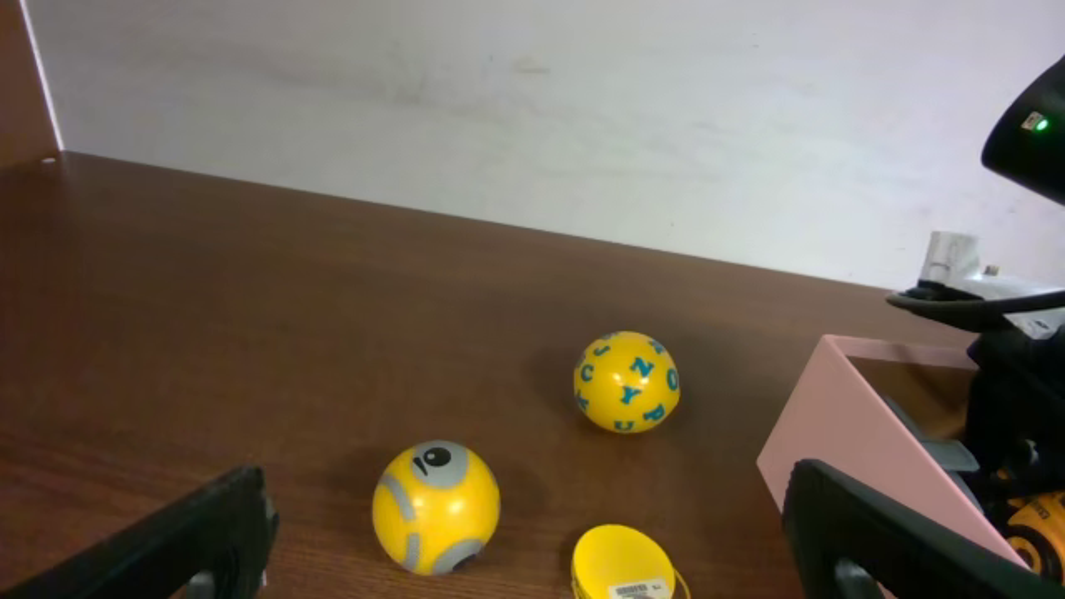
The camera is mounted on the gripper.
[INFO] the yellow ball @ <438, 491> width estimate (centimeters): 5.5
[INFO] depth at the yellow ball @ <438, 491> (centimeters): 22.7
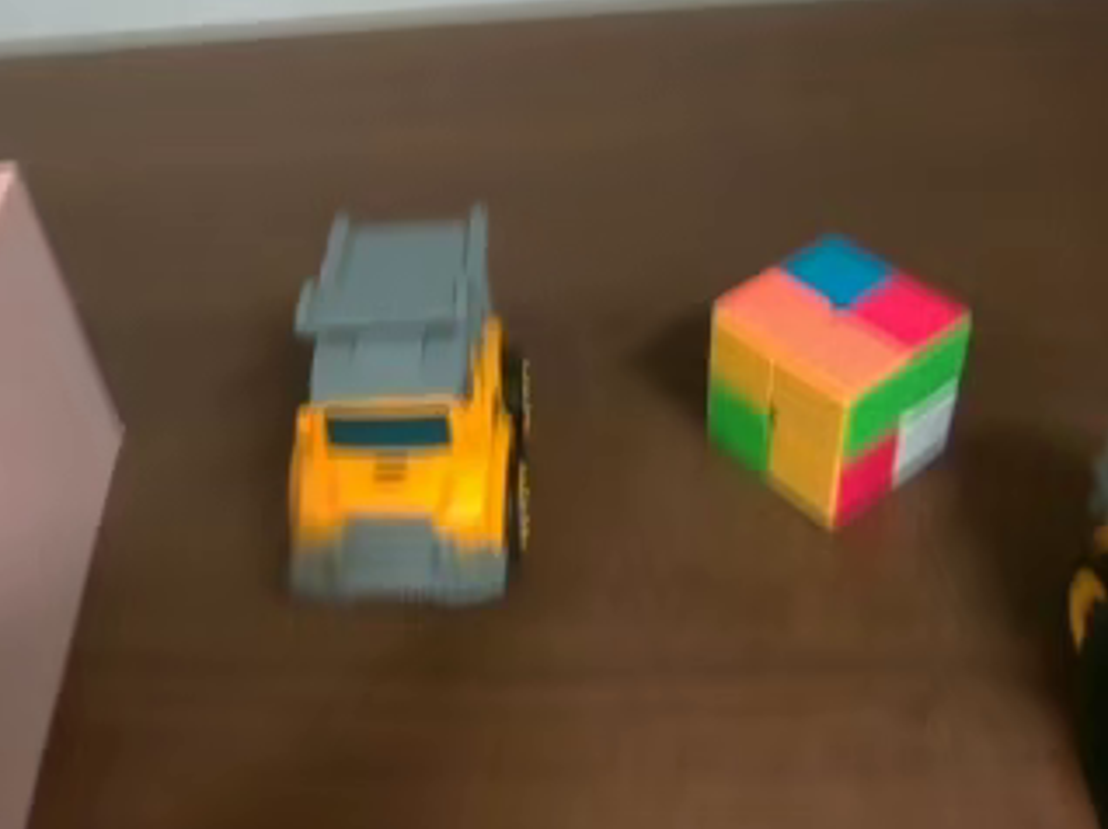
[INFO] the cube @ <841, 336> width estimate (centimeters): 7.6
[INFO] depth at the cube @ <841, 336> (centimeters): 30.2
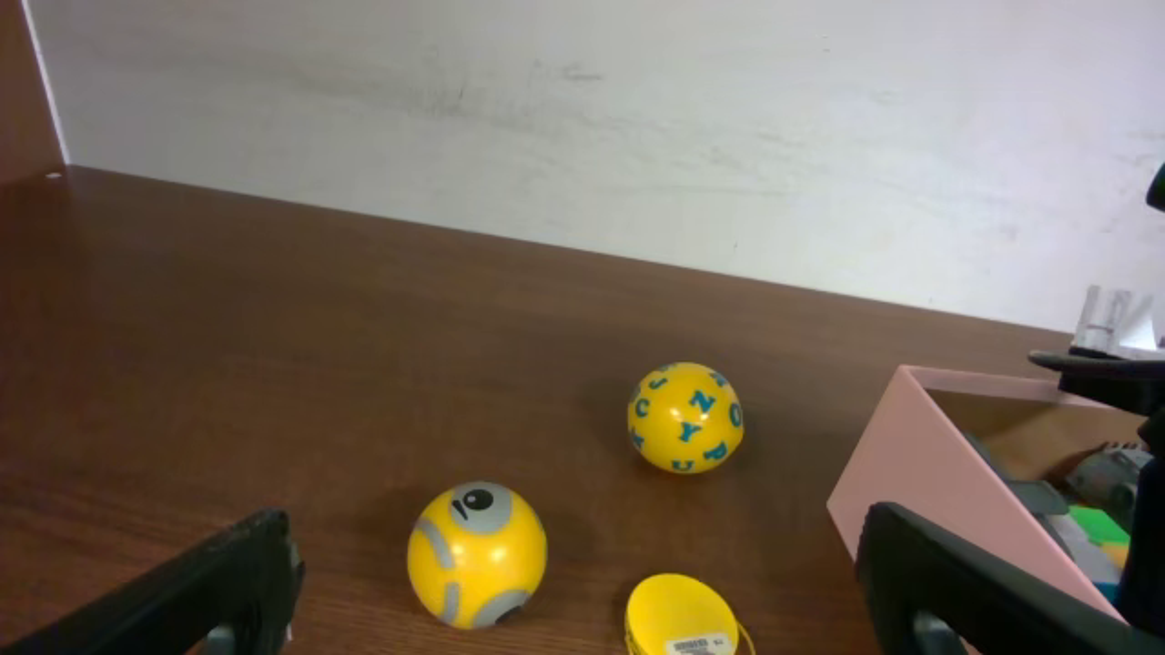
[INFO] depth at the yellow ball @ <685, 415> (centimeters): 32.1
